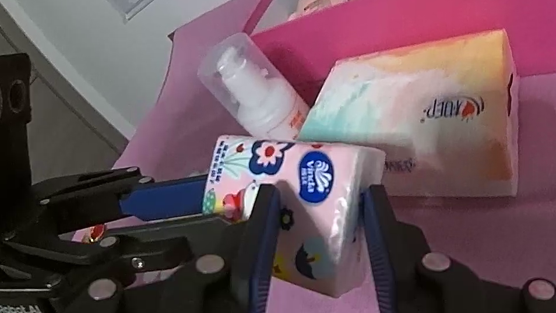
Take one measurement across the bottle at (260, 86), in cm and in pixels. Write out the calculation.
Physical size ≈ 4.2 cm
Opposite edges: (231, 113), (278, 72)
Size in the image = sqrt((278 - 231)^2 + (113 - 72)^2) = 62 px
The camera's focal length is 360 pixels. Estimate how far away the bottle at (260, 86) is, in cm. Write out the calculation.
Depth = focal length * physical size / size in the image = 360 * 4.2 / 62 = 24.4 cm
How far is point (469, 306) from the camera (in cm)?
6.1
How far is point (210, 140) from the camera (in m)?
0.41
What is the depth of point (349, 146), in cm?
12.2
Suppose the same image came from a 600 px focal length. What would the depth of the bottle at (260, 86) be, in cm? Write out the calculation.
Depth = focal length * physical size / size in the image = 600 * 4.2 / 62 = 40.6 cm
